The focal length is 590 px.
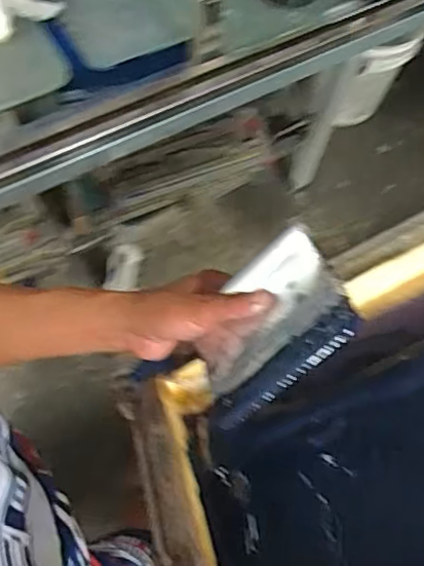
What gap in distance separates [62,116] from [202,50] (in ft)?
0.661

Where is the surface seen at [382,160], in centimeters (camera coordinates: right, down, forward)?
(48.0, -34.5, 163.7)

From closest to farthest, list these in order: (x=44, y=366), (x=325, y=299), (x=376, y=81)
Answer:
(x=325, y=299) → (x=44, y=366) → (x=376, y=81)

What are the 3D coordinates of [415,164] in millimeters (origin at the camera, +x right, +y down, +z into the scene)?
(562, -327, 1610)

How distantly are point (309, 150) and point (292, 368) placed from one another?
1173mm

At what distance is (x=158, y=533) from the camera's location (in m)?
0.429

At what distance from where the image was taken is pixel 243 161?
1269 mm

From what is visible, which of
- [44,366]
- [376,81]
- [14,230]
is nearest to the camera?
[14,230]

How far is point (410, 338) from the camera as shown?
48.6 centimetres

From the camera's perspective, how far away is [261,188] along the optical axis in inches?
62.38

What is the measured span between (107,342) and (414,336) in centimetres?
25.1

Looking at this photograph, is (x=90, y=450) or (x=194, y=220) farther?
(x=194, y=220)

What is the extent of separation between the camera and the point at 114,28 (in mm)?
775

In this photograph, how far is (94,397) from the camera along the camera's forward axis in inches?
52.55

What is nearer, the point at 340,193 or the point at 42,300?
the point at 42,300

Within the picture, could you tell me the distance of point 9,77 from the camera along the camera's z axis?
744 mm

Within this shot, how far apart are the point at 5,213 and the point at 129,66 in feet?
1.451

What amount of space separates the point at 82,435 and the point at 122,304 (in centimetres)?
88.9

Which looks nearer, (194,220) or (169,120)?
(169,120)

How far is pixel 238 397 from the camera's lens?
0.447 metres

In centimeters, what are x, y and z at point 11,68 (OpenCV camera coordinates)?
(-26.5, -28.3, 74.8)

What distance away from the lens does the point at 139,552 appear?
786 millimetres

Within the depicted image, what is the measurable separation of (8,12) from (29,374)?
820mm
